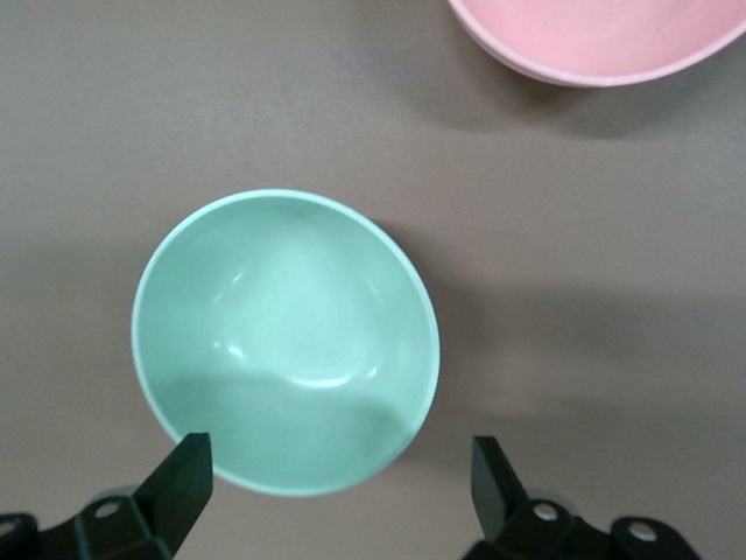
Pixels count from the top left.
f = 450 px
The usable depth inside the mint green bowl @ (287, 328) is 4.8 centimeters.
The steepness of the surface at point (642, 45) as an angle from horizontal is 49°.
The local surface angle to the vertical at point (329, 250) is 58°.
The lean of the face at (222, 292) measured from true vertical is 39°.
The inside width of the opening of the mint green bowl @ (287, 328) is 12.8 centimeters.
